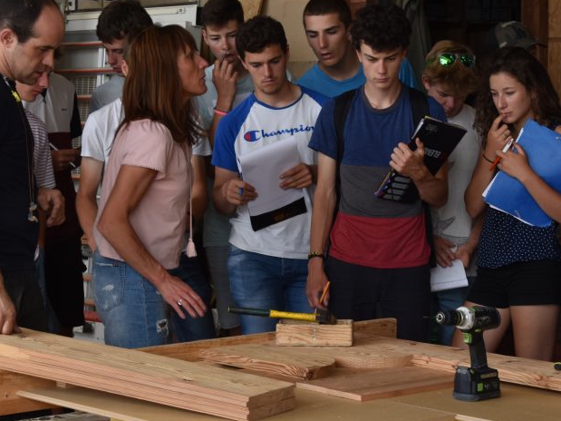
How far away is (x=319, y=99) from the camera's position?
160 inches

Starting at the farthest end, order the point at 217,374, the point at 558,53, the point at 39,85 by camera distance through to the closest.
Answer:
the point at 558,53 > the point at 39,85 > the point at 217,374

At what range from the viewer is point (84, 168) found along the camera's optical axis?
158 inches

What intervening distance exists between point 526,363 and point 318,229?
1384 millimetres

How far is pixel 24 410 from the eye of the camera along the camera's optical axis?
2.46m

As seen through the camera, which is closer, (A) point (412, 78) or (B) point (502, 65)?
(B) point (502, 65)

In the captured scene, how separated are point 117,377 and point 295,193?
1784 millimetres

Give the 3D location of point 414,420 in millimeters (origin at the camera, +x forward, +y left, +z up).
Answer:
(2117, -263, -412)

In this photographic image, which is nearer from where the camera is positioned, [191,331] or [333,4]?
[191,331]

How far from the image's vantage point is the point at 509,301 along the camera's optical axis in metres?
3.59

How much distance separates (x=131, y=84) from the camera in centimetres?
335

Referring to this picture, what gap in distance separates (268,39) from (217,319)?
4.79ft

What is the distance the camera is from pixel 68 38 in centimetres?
622

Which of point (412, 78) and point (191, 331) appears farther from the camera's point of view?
point (412, 78)

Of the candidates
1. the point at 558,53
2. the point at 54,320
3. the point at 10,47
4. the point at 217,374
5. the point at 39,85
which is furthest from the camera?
the point at 558,53

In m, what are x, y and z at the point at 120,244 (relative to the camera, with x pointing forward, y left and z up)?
(3.22, 0.47, -0.10)

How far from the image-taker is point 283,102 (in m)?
4.03

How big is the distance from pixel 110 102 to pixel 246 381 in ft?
8.56

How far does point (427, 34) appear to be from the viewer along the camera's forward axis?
6.43 m

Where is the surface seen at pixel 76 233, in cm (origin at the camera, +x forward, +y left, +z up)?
(481, 89, -10)

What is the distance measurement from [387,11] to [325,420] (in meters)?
1.87

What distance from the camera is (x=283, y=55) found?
13.0 feet

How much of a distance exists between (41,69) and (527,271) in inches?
66.3
